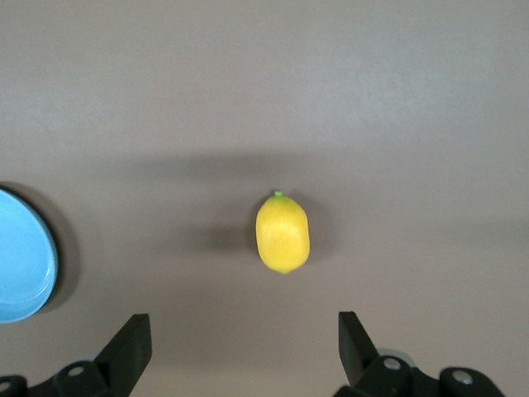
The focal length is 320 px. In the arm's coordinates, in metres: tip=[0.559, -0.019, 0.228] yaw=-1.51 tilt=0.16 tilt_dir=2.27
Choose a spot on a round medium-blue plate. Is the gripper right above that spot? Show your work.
Round medium-blue plate: at (22, 266)
Spot straight below the gripper: (276, 221)
Error right in the picture ≈ -0.356 m
Error up in the picture ≈ -0.085 m
Picture right, in the arm's axes = (cos(yaw), sin(yaw)) = (cos(-1.51), sin(-1.51)) = (0.061, -0.998)
Picture up, in the arm's axes = (-sin(yaw), cos(yaw)) = (0.998, 0.061)
Move = error right × picture right + error up × picture up = -0.356 × (0.061, -0.998) + (-0.085) × (0.998, 0.061) = (-0.107, 0.350) m
Target = tip + move = (0.559, -0.019) + (-0.107, 0.350) = (0.452, 0.331) m
Length of the move = √((-0.107)² + 0.350²) = 0.366 m
Lined up (within 0.02 m)? 0.366 ≥ 0.02, so no
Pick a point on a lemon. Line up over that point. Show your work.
Lemon: at (283, 232)
Spot straight below the gripper: (276, 221)
Error right in the picture ≈ 0.007 m
Error up in the picture ≈ -0.011 m
Picture right, in the arm's axes = (cos(yaw), sin(yaw)) = (cos(-1.51), sin(-1.51)) = (0.061, -0.998)
Picture up, in the arm's axes = (-sin(yaw), cos(yaw)) = (0.998, 0.061)
Move = error right × picture right + error up × picture up = 0.007 × (0.061, -0.998) + (-0.011) × (0.998, 0.061) = (-0.011, -0.008) m
Target = tip + move = (0.559, -0.019) + (-0.011, -0.008) = (0.548, -0.027) m
Length of the move = √((-0.011)² + (-0.008)²) = 0.014 m
Lined up before moving (within 0.02 m)? 0.014 < 0.02, so yes
